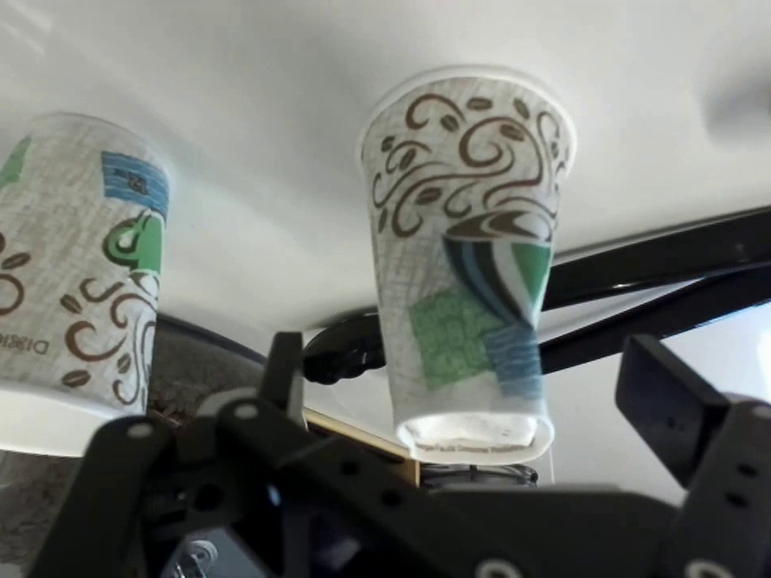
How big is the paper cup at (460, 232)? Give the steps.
Physical span ≈ 13.0 cm
Endpoints: (443, 462), (473, 68)
Span in pixels = √((473 - 443)² + (462 - 68)²) = 395 px
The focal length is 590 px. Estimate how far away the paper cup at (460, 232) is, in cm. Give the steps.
Distance = focal length · physical span / span in pixels = 590 · 13.0 / 395 = 19.4 cm
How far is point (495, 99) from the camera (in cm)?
19.3
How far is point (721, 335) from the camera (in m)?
0.358
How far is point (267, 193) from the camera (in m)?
0.264
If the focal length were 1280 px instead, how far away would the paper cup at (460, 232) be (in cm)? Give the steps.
Distance = focal length · physical span / span in pixels = 1280 · 13.0 / 395 = 42.1 cm
